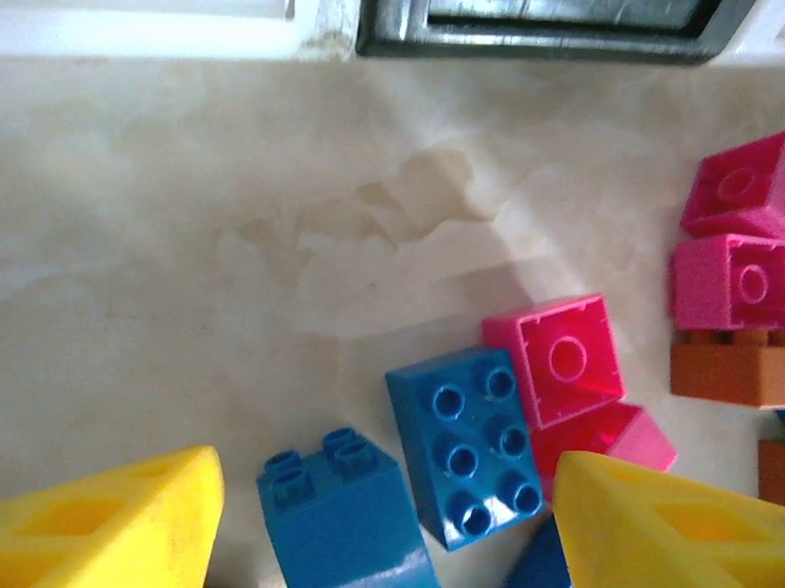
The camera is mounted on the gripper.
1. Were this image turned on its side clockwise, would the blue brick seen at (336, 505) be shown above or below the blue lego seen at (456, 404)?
Above
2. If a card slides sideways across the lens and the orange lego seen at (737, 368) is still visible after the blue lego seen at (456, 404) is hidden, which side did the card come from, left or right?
Left
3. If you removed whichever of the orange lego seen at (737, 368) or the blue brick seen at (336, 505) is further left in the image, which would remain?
The orange lego
